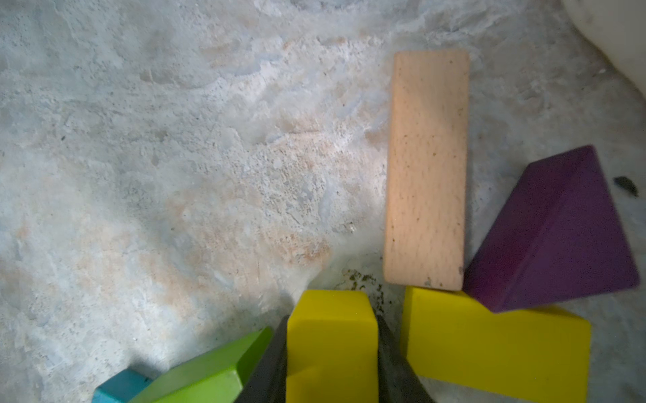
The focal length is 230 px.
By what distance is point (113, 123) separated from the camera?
0.129 meters

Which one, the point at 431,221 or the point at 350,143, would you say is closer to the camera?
the point at 431,221

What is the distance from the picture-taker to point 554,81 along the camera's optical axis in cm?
9.8

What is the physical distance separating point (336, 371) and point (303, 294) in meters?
0.032

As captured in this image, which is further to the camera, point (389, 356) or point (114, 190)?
point (114, 190)

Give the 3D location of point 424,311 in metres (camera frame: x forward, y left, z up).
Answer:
(0.086, -0.037, -0.040)

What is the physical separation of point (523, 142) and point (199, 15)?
0.174 metres

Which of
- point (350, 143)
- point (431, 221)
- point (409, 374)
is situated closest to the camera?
point (409, 374)

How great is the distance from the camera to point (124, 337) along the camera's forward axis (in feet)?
0.394

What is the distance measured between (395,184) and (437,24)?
77mm

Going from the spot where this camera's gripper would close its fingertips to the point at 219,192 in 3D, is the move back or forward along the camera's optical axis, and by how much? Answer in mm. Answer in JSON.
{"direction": "forward", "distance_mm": 22}

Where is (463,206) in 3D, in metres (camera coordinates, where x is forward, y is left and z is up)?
(0.087, -0.052, -0.003)

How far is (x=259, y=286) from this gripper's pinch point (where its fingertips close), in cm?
4.0

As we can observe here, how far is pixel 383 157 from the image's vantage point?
0.107 meters

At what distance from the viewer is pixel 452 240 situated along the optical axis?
0.087 m

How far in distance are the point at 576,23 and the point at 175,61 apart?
190 millimetres

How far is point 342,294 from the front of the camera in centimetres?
9.8

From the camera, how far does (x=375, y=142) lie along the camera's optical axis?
10.8 centimetres

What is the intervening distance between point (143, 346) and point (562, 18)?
9.76 inches

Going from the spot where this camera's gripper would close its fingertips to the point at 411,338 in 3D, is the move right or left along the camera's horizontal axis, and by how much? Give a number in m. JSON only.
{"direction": "right", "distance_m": 0.031}

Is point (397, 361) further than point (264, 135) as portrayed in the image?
No

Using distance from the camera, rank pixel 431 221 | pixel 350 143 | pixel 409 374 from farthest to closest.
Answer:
pixel 350 143 → pixel 431 221 → pixel 409 374

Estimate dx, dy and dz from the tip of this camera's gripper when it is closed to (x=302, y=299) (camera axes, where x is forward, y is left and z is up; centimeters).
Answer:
(-0.4, 1.1, 1.3)

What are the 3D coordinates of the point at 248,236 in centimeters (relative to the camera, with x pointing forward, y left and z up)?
(11.4, 4.0, -1.7)

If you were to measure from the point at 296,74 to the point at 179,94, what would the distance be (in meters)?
0.067

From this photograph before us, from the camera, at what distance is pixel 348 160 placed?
109mm

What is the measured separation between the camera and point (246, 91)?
11.9 cm
